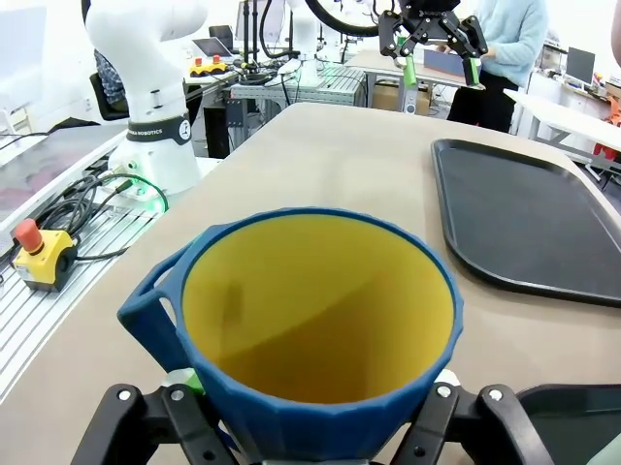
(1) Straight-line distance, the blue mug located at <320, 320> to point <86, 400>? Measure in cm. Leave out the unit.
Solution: 15.8
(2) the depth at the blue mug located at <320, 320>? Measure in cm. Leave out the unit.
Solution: 13.7
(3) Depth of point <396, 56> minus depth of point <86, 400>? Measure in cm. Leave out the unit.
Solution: 22.2
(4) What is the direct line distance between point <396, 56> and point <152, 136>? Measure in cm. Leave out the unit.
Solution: 42.6
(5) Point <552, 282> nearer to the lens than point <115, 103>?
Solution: Yep
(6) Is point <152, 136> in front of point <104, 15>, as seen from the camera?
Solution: Nope
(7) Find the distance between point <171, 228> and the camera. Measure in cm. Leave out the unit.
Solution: 31.7
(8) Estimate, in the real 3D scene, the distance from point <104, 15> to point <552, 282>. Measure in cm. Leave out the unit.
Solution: 65.9
